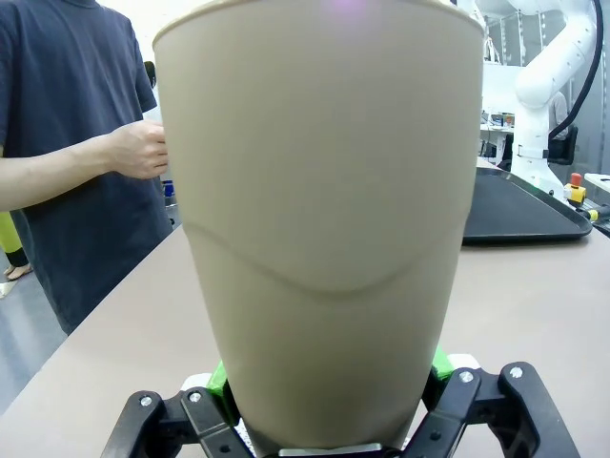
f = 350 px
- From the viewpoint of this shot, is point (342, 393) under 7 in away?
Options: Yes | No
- Yes
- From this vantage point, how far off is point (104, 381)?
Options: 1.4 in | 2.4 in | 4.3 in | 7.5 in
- 7.5 in
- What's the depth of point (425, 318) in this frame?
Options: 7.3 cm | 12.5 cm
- 7.3 cm
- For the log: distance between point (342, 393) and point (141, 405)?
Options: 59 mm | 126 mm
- 59 mm
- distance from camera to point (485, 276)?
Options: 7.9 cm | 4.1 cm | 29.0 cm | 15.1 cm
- 29.0 cm
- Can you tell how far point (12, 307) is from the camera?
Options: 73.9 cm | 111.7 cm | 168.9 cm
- 168.9 cm
